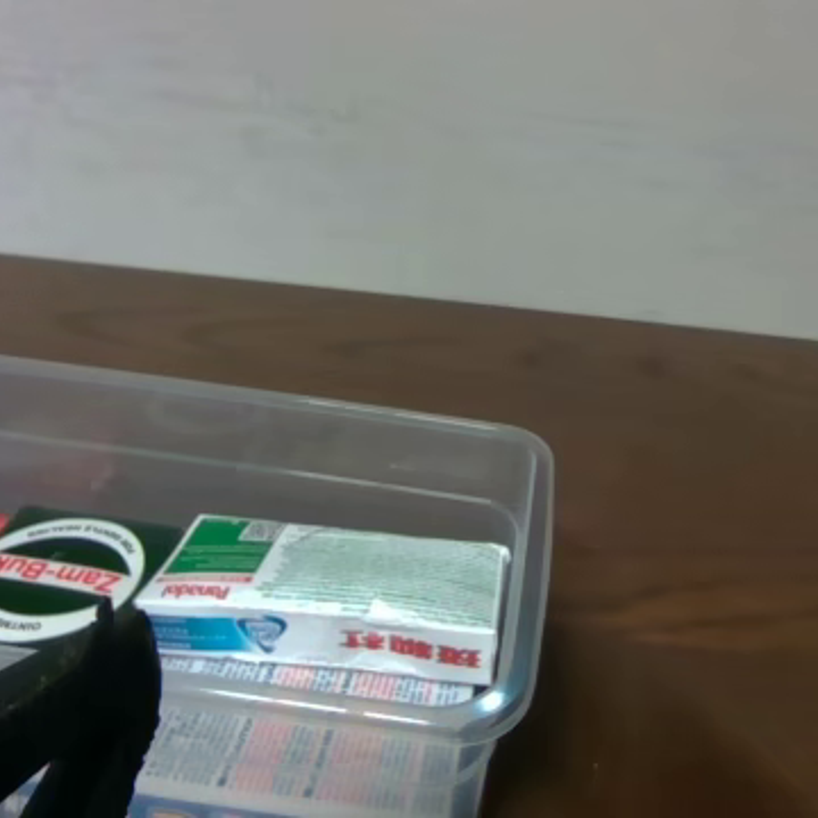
if the hand moves 400 millimeters straight ahead, does it still fall short of the container at pixel (5, 432) -> No
How far do the fingertips need to slide left or right to match up with the container at pixel (5, 432)? Roughly is fine. Answer in a sentence. -> Compared with the fingertips, the container at pixel (5, 432) sits off to the side by 208 millimeters left.
